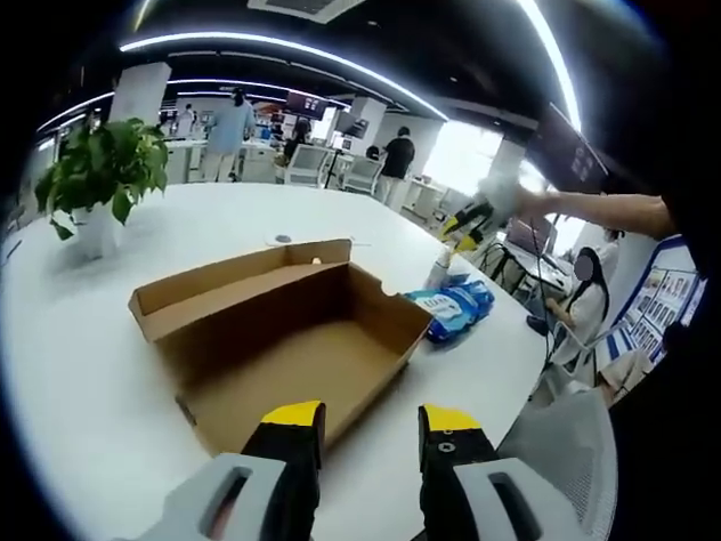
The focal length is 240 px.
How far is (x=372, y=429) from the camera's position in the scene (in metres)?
0.229

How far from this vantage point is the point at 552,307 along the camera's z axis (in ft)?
4.175

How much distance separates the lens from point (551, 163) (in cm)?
72.3

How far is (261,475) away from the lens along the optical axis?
4.4cm

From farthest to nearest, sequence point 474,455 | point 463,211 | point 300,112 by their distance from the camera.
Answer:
point 300,112 → point 463,211 → point 474,455

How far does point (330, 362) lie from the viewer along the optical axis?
29.7 centimetres

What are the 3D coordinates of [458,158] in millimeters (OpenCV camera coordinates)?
(1939, -2342, 4239)

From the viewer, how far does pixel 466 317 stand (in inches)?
16.87

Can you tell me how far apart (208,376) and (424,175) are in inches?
201.25

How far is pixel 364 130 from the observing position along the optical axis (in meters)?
3.291

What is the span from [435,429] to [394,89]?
539.3 centimetres

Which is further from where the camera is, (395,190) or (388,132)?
(388,132)

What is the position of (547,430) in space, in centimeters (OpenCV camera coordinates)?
(27.8, 23.2, 21.5)

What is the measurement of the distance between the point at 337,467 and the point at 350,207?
3.075ft

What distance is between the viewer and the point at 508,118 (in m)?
2.998

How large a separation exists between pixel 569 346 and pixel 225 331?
1817mm

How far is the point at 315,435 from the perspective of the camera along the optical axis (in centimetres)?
7.3

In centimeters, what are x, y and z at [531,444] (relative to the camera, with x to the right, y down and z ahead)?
(24.9, 24.8, 21.3)

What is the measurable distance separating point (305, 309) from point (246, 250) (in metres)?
0.237

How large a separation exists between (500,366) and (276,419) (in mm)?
455

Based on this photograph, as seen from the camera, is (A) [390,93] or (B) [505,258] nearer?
(B) [505,258]

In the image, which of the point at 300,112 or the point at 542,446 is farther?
the point at 300,112

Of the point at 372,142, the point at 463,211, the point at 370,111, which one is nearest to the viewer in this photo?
the point at 463,211
